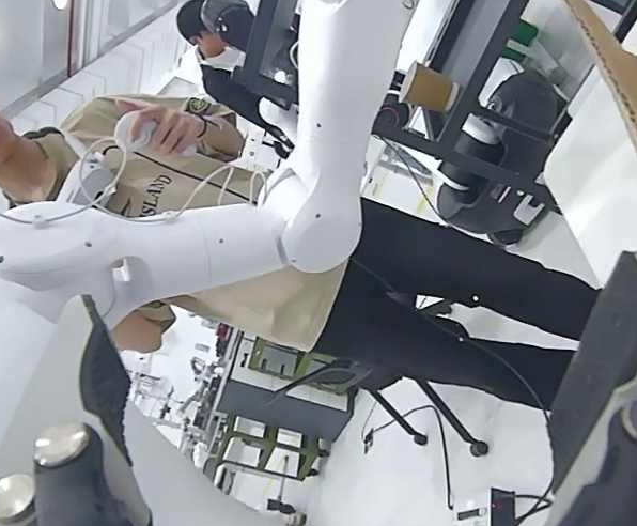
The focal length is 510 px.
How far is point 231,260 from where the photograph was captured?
1.930 ft

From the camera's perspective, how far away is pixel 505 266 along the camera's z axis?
3.451 ft

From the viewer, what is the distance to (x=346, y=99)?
489mm

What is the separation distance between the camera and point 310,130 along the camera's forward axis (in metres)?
0.518

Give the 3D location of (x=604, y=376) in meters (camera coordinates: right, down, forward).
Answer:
(0.047, 0.020, 0.083)

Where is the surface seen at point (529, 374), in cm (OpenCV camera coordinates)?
(48.2, 27.4, 116.8)

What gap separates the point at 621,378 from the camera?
3.09 inches

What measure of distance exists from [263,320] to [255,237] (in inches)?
15.45

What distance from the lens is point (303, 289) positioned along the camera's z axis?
3.068 feet

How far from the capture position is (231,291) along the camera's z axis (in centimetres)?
93.4

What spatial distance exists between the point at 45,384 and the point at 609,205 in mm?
551

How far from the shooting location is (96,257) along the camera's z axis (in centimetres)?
53.2

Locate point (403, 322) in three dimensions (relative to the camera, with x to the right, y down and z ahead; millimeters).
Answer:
(166, 133, 1041)

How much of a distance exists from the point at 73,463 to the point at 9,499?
1.4cm

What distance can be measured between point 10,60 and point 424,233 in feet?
15.976

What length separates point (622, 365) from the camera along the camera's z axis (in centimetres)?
8.0
